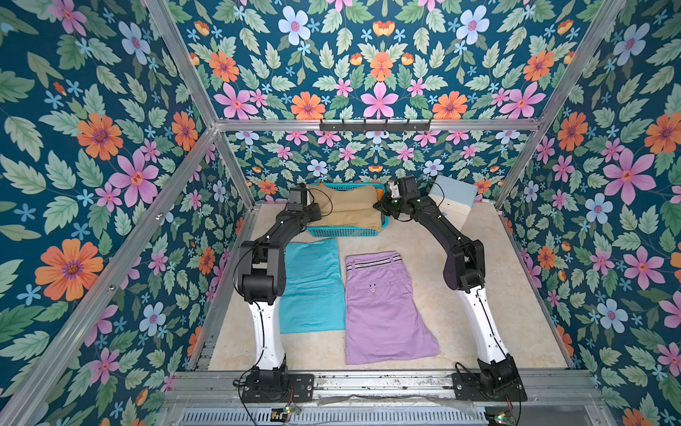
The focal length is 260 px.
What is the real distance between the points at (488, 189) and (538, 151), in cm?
25.8
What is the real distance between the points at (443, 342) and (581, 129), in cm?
79.2
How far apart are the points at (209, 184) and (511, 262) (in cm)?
120.4
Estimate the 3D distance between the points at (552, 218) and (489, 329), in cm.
53.2
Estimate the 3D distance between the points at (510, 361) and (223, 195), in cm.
112.9
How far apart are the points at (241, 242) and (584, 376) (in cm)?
130.8
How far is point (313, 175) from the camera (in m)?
1.15
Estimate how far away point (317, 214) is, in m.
0.99
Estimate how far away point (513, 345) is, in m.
0.84
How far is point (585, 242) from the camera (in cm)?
80.6
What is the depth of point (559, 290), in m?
0.90
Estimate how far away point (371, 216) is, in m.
1.02
